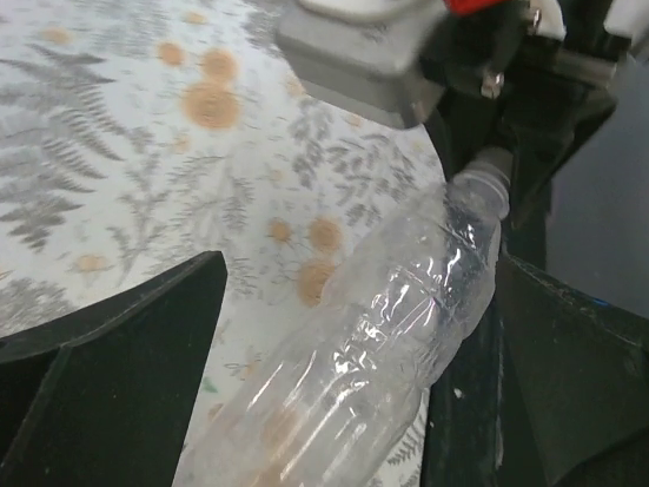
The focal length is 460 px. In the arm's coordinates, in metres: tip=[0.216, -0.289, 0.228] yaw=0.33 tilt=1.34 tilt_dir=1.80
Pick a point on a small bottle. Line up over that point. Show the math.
Small bottle: at (326, 407)
Going straight down, the gripper lands at: (237, 348)
Offset right in the image ≈ 0.012 m
Offset up in the image ≈ -0.041 m
Image right, in the arm's axes = (cos(yaw), sin(yaw)) = (cos(0.33), sin(0.33)) = (0.946, 0.324)
Image up, in the arm's axes = (-sin(yaw), cos(yaw)) = (-0.324, 0.946)
Move = offset right · image right + offset up · image up = 0.012 · (0.946, 0.324) + (-0.041) · (-0.324, 0.946) = (0.025, -0.035) m
Goal = tip + move = (0.216, -0.289) + (0.025, -0.035) = (0.241, -0.324) m
Distance to move = √(0.025² + (-0.035)²) = 0.043 m
Lined up to begin with (within 0.02 m)? 0.043 ≥ 0.02, so no
